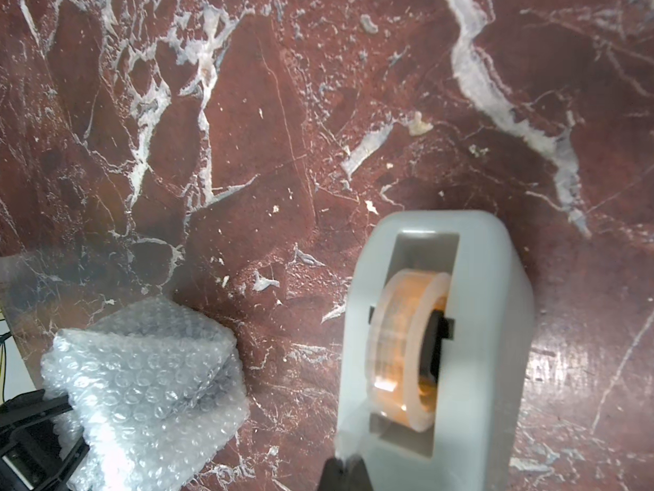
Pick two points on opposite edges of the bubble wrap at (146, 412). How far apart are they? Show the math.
True size ≈ 13.7 cm
Opposite edges: (57, 435), (243, 388)
Apparent size = √((243 - 57)² + (435 - 388)²) = 192 px
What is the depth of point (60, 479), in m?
0.245
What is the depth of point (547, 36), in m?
0.129
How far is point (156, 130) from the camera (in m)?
0.258
